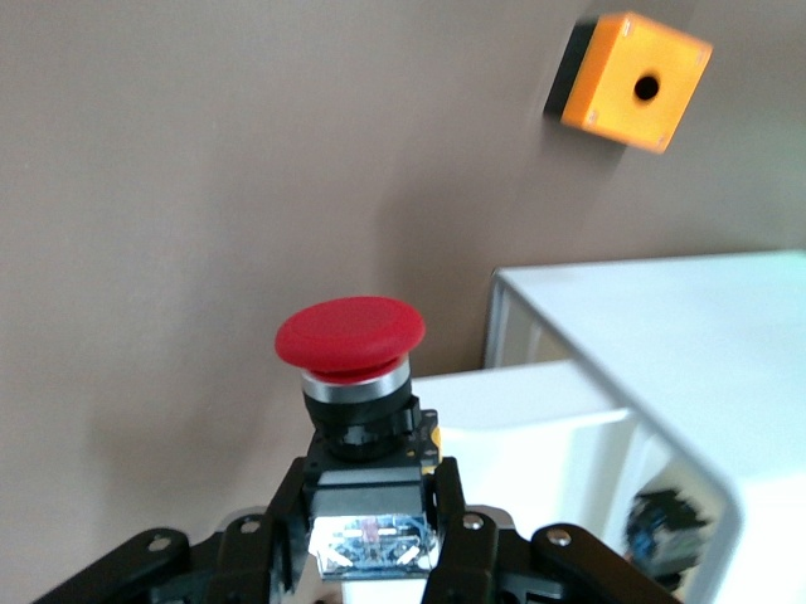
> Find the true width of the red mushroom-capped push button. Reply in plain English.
About 3.8 centimeters, judging by the image.
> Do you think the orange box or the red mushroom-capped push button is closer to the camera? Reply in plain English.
It's the red mushroom-capped push button.
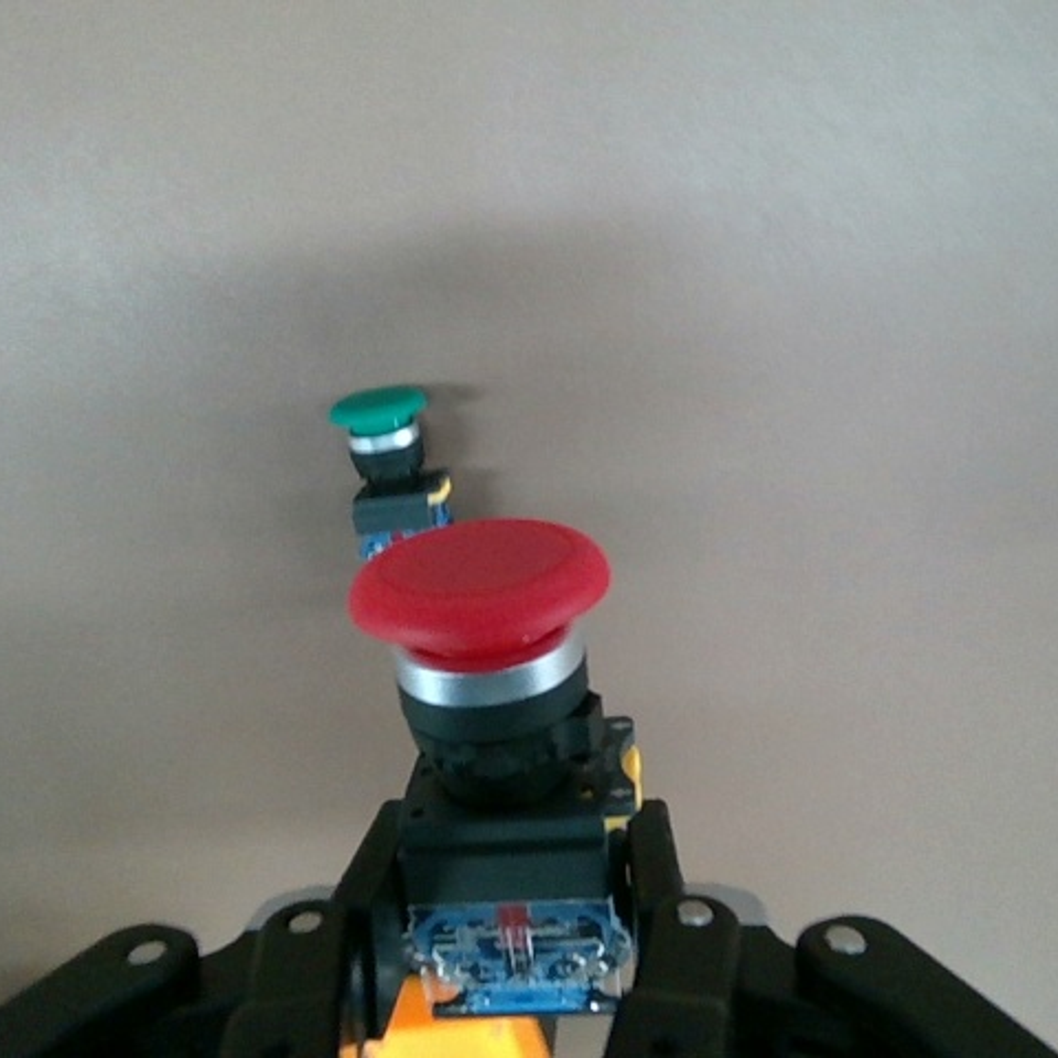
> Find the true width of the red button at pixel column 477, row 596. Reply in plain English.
About 3.9 centimeters, judging by the image.
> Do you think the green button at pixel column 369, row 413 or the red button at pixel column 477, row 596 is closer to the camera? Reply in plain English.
It's the red button.
